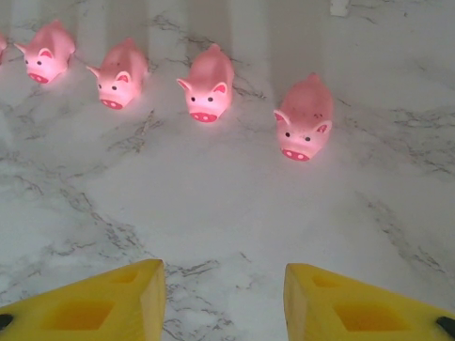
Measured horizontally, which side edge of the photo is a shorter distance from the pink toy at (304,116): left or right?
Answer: Right
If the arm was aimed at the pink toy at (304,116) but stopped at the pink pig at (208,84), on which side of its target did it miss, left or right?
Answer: Left
